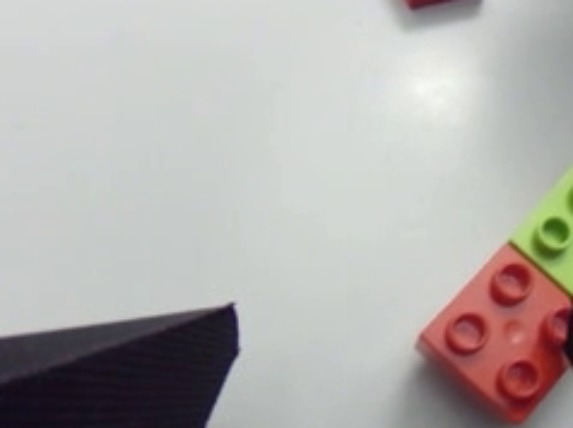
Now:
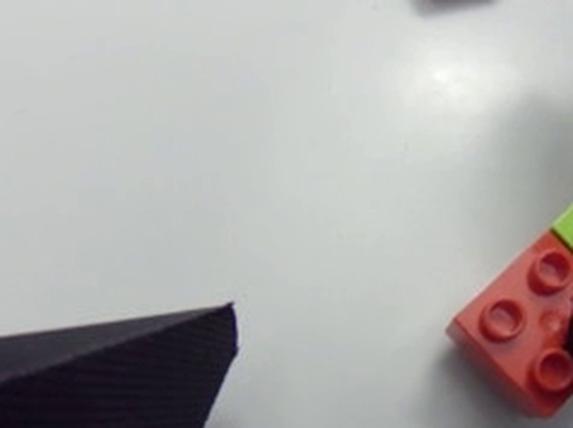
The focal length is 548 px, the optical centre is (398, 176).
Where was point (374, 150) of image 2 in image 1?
[356, 162]
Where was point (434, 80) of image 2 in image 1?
[415, 93]
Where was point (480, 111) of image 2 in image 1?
[460, 124]
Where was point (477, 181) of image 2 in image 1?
[457, 192]
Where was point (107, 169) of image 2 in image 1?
[98, 182]
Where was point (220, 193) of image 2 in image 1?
[208, 206]
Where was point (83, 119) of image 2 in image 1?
[74, 133]
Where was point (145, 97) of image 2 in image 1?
[135, 112]
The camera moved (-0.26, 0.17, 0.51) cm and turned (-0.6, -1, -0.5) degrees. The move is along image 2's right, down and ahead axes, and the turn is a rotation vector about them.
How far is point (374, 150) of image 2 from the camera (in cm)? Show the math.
Same point in image 1: (356, 162)
Lens distortion: small
Without the rotation = (356, 162) rotated by (0.6, 1, 0.5) degrees = (366, 156)
Parallax in x = 366 − 374 = -8 px, too small to triangulate
Estimated depth ≈ 16.3 cm
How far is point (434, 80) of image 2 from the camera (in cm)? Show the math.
Same point in image 1: (415, 93)
Lens distortion: small
Without the rotation = (415, 93) rotated by (0.6, 1, 0.5) degrees = (425, 87)
Parallax in x = 425 − 434 = -9 px, too small to triangulate
Estimated depth ≈ 17.5 cm
